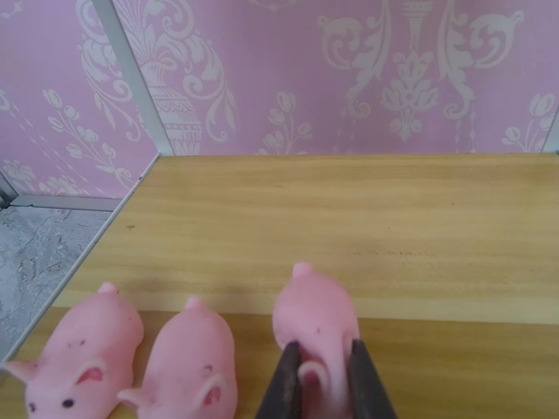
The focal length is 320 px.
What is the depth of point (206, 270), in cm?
16.8
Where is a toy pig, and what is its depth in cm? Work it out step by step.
Pixel: (74, 381)
Endpoints: (50, 335), (112, 409)
Size in pixels = sqrt((112 - 50)^2 + (409 - 335)^2) = 97 px
Real size ≈ 3.4 cm
Distance = focal length * real size / size in pixels = 320 * 3.4 / 97 = 11.2 cm
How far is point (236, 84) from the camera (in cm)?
35.6
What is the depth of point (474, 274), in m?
0.158
